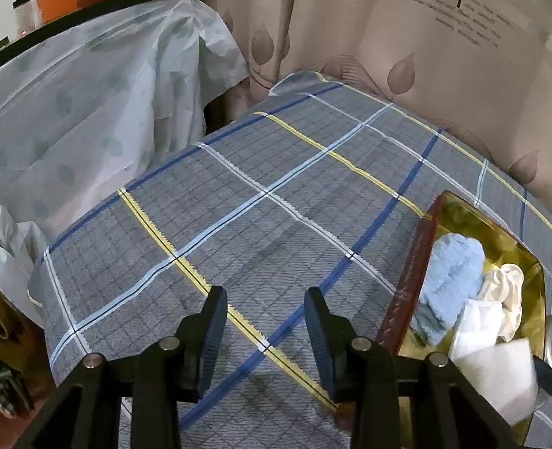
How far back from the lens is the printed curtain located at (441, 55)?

It's roughly 31.3 centimetres from the lens.

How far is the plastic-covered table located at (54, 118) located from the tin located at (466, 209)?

75.8 centimetres or so.

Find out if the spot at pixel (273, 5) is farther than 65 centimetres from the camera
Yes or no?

No

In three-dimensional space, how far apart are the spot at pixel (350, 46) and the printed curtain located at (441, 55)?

Best guess: 18.6 centimetres.

